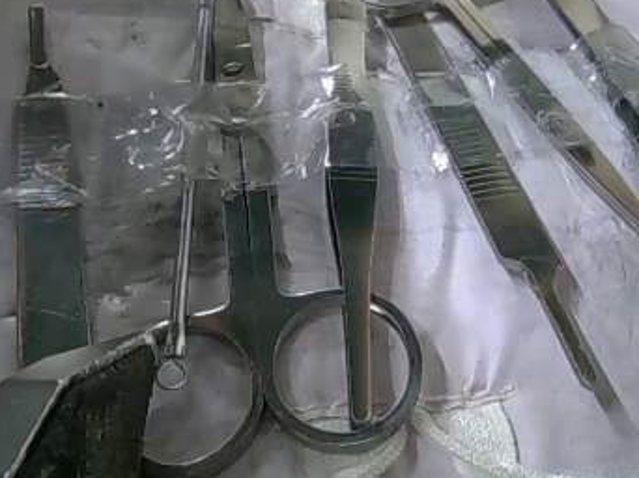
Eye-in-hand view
**what depth is the instruments at pixel 352,213 at
(in cm)**
12.5 centimetres

**Depth comparison between the spot at 288,258 and the spot at 501,428: which is farther?**
The spot at 288,258

**Tell me how far into the scene the spot at 346,264 sits, measured from the camera. (in cm)**
11.8 centimetres

**How far away does the spot at 14,14 sit from the point where this was shot in cm?**
17.0 centimetres

**i need the depth for the spot at 415,127
(in cm)**
14.0 centimetres

**From this vantage point, how far off is the spot at 324,148 in cm?**
13.7 centimetres

**What's the depth to the spot at 2,193 in cm?**
12.8 centimetres

